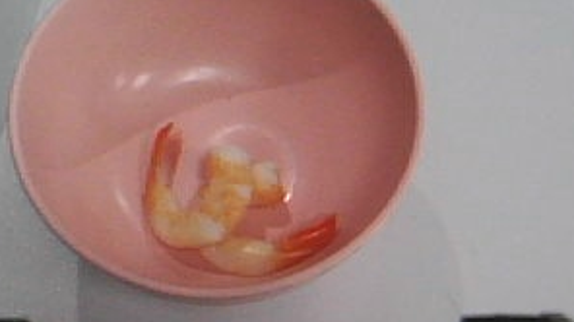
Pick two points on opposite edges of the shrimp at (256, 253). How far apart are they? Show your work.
Real size ~ 4.1 cm
Edges: (213, 263), (332, 238)
Size in the image = sqrt((332 - 213)**2 + (263 - 238)**2) = 122 px
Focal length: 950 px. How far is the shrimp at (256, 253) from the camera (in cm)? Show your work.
Depth = focal length * real size / size in the image = 950 * 4.1 / 122 = 31.9 cm
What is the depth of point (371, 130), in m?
0.324
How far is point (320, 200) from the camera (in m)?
0.335
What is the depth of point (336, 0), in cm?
33.5
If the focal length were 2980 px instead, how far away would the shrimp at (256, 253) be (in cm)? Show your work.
Depth = focal length * real size / size in the image = 2980 * 4.1 / 122 = 100.1 cm
